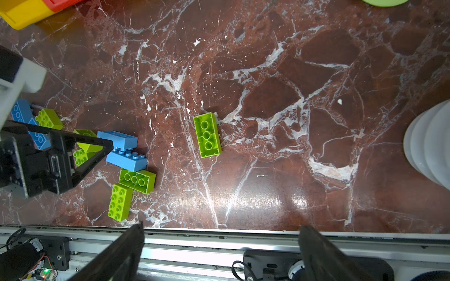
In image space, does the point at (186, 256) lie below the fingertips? Yes
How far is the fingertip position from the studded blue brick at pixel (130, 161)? 25cm
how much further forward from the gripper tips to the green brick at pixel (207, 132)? 18cm
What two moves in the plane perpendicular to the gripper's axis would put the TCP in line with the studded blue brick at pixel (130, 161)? Left by 15cm and down by 7cm
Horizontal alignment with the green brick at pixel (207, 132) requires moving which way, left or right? Left
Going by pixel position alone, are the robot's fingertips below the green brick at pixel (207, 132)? Yes
